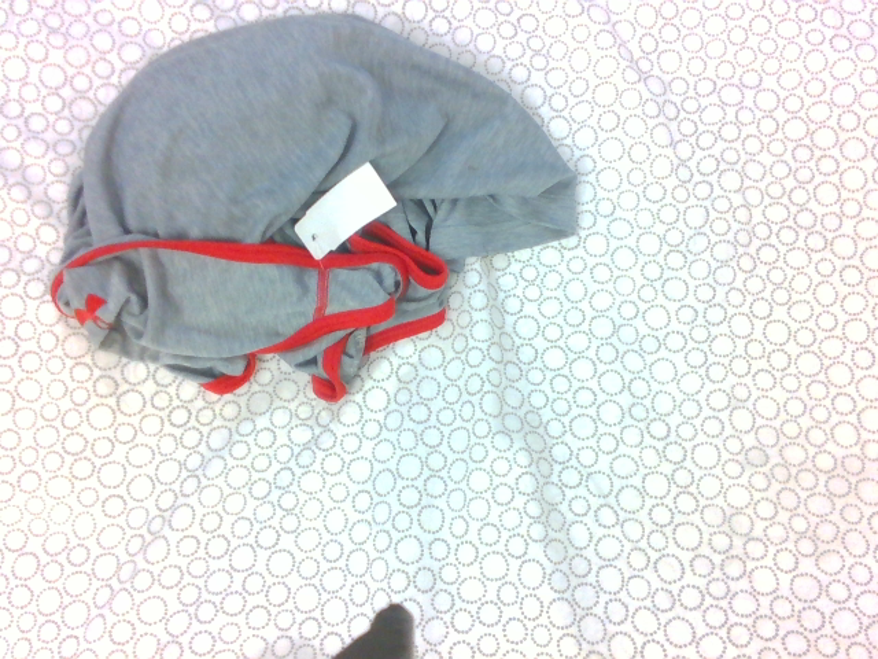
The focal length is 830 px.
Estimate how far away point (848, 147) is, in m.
0.441
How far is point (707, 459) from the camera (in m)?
0.431
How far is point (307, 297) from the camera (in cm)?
39.7
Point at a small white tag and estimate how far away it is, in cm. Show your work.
Pixel: (342, 210)
Edges: (301, 241), (382, 182)
Size in pixels = sqrt((382 - 301)**2 + (241 - 182)**2) = 100 px
Actual size ~ 4.8 cm
Depth = focal length * actual size / size in pixels = 830 * 4.8 / 100 = 39.8 cm
